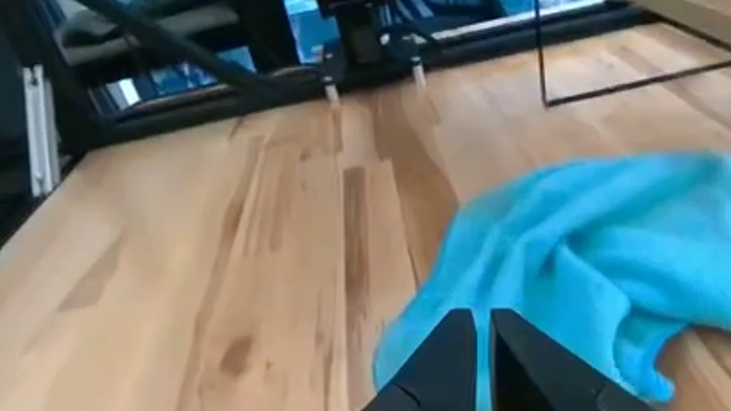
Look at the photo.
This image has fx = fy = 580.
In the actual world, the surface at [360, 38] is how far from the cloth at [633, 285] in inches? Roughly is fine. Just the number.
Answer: 20
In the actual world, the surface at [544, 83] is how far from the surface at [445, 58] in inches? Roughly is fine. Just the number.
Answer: 6
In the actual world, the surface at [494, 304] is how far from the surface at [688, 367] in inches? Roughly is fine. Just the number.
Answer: 4
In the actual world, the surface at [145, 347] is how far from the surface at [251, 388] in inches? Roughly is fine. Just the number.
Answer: 4
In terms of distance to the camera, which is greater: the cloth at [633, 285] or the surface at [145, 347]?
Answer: surface at [145, 347]
